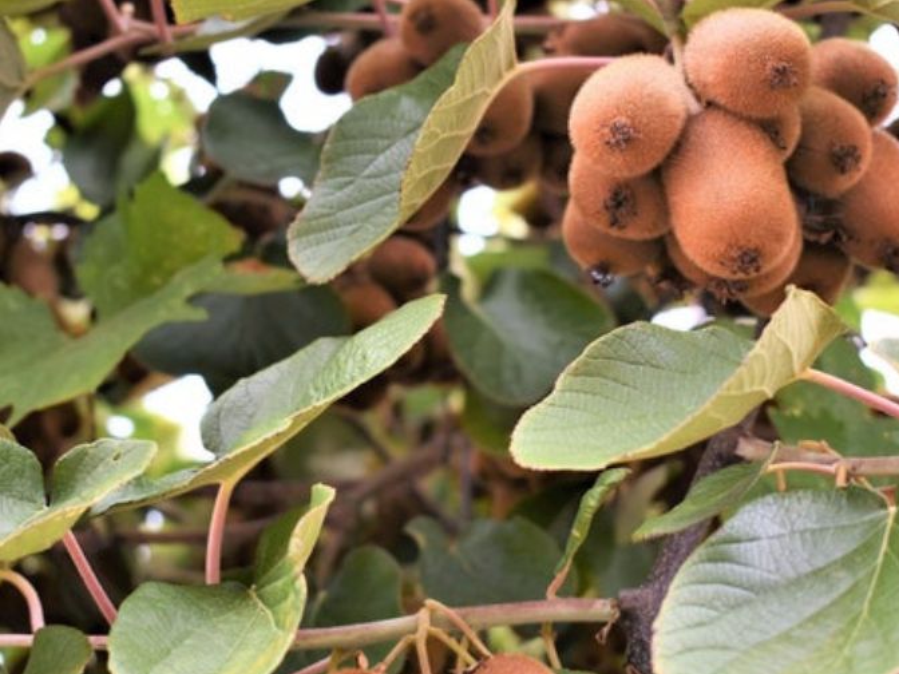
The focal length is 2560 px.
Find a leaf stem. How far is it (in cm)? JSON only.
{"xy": [90, 577], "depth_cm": 90.2}
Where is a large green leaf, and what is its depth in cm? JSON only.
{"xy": [288, 400], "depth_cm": 91.4}
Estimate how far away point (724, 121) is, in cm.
93.2
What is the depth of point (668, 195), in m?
0.95
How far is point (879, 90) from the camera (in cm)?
100.7
